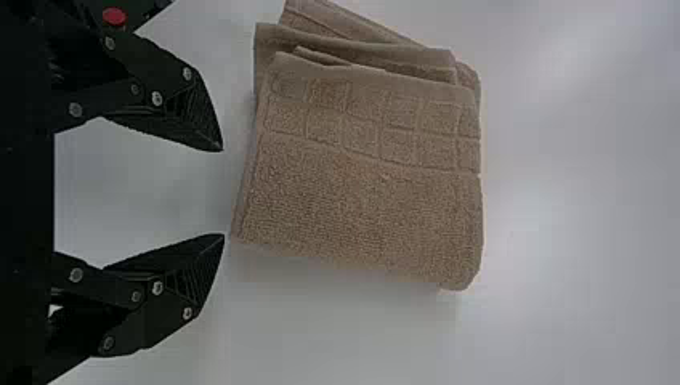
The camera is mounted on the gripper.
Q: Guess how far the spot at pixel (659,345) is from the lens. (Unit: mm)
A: 337 mm
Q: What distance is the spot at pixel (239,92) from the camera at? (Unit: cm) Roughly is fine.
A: 27 cm
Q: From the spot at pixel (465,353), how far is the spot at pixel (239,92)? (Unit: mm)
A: 263 mm
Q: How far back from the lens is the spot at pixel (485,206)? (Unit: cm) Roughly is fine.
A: 32 cm
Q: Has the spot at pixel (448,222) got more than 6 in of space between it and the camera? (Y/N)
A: Y
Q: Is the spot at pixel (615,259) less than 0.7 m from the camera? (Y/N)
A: Y
